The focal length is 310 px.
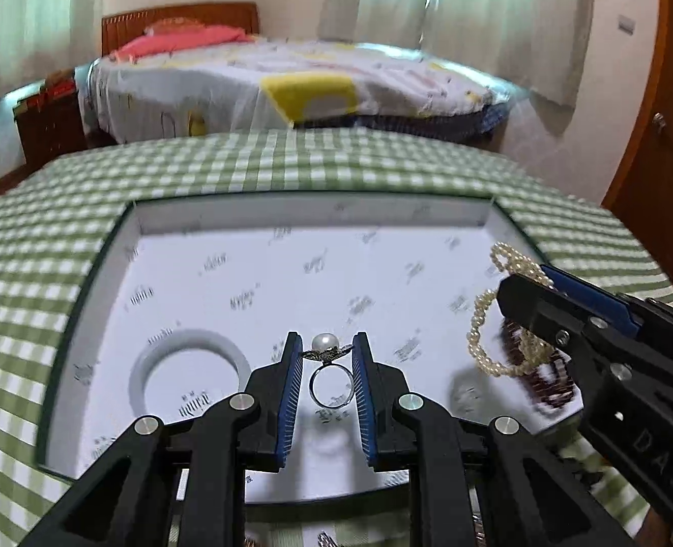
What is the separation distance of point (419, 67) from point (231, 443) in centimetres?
139.6

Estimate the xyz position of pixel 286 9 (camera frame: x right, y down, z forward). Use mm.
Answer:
(-384, -2110, 1824)

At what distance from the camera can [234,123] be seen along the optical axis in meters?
0.493

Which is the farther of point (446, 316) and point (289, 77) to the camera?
point (289, 77)

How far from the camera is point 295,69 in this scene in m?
0.554

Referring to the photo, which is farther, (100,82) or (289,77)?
(100,82)

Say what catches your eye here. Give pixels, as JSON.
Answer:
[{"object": "pearl ring", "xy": [325, 370]}]

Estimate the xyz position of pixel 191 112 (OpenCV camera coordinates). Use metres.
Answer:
(-0.323, -0.357, 0.578)

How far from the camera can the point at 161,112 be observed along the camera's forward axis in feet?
2.208

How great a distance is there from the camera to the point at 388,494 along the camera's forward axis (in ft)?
0.395

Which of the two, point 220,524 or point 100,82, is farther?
point 100,82

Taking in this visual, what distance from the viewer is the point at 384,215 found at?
26.5cm

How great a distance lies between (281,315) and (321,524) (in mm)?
124

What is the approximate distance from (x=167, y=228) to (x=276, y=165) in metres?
0.153

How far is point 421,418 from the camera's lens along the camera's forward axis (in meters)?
0.072

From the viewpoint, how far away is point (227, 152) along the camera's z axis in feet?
1.184

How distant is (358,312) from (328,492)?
4.42 inches

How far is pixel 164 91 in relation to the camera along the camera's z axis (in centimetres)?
62.7
